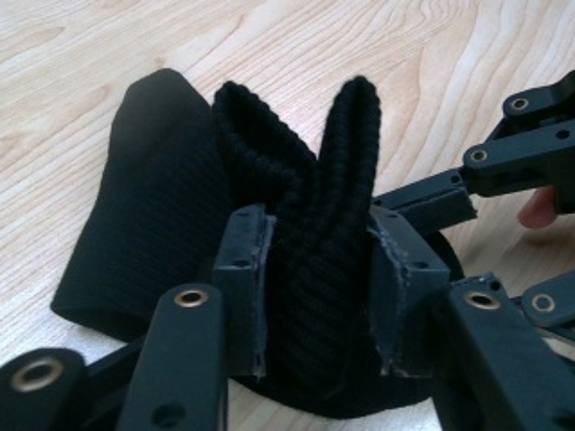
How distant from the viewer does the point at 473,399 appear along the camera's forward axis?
6.2 cm

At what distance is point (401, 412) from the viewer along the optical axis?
0.115 metres

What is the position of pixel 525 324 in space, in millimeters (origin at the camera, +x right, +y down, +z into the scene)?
(38, 17, 63)

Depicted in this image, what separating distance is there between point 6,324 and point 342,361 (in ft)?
0.368

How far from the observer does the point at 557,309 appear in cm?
10.4

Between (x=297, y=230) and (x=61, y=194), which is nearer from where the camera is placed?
(x=297, y=230)

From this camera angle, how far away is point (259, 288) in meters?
0.077

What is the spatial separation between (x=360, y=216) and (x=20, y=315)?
0.118 meters

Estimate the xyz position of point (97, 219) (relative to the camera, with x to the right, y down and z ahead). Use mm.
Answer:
(-68, 2, 137)

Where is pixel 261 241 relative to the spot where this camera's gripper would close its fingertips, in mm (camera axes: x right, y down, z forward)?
(-12, -2, -27)

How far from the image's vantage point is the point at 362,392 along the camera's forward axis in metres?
0.108

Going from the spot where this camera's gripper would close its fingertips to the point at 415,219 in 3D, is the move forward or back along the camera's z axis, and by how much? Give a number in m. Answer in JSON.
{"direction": "forward", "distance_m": 0.026}

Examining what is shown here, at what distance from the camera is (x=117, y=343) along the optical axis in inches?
4.41

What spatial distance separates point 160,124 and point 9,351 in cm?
9.8

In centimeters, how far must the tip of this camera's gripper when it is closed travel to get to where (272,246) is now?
2.4

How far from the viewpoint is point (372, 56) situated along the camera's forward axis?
0.232 m

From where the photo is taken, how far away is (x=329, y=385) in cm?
9.1

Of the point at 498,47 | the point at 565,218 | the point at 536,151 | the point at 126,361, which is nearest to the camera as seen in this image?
the point at 126,361

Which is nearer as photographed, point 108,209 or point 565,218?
point 108,209

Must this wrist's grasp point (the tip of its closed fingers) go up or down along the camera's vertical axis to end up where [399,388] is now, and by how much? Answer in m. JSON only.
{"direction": "down", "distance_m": 0.040}

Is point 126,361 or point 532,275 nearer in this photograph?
point 126,361

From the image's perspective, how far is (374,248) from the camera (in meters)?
0.089

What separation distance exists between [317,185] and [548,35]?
26.5 cm

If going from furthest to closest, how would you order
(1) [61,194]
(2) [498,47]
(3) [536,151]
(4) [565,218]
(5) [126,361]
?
(2) [498,47]
(4) [565,218]
(1) [61,194]
(3) [536,151]
(5) [126,361]

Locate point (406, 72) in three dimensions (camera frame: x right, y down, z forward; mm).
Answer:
(69, -83, 227)

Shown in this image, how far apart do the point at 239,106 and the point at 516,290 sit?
128mm
